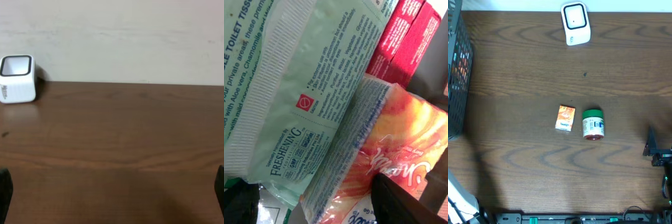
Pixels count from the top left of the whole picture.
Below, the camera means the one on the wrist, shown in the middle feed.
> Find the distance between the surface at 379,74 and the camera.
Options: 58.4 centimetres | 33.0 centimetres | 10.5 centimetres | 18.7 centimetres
10.5 centimetres
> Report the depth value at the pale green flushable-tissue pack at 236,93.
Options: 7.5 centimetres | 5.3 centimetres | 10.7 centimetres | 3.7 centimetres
5.3 centimetres
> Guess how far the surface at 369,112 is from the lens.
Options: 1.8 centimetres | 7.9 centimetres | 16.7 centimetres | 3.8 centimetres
7.9 centimetres
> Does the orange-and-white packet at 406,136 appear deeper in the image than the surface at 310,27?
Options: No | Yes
Yes
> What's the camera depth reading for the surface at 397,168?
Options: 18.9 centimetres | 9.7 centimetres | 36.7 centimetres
9.7 centimetres
